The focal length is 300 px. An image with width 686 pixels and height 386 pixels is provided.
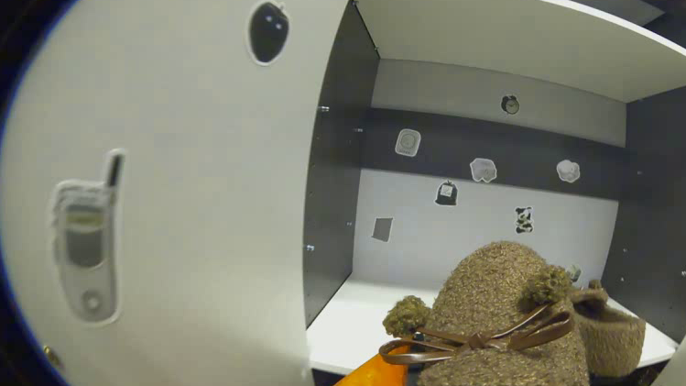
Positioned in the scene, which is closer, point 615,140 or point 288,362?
point 288,362

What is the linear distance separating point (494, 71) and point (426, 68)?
4.79 inches

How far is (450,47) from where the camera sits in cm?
38.9

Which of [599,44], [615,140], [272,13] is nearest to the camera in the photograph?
[272,13]

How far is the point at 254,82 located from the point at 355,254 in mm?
427

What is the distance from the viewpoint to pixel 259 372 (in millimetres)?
188

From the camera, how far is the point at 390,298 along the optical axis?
456 mm

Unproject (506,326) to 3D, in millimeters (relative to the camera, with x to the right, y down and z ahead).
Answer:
(64, 64, 95)

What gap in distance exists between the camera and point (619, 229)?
0.357 metres

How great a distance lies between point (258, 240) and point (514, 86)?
1.576 ft

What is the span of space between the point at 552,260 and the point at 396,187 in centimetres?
32.8

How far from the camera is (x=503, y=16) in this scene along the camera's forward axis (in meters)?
0.263

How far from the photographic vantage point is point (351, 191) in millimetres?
473

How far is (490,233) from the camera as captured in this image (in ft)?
1.493

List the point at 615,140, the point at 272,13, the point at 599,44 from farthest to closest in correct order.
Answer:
the point at 615,140 → the point at 599,44 → the point at 272,13

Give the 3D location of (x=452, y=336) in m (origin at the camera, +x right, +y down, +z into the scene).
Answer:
(0.042, 0.069, 0.103)

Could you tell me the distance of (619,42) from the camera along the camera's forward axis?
0.647 feet

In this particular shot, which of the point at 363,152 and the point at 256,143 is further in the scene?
the point at 363,152

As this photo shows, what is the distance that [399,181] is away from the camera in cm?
49.5

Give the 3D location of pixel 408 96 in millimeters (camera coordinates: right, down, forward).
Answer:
(104, -190, 476)

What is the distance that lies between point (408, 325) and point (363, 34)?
1.360 feet

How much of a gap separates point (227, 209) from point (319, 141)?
162 millimetres

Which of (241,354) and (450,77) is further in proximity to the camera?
(450,77)
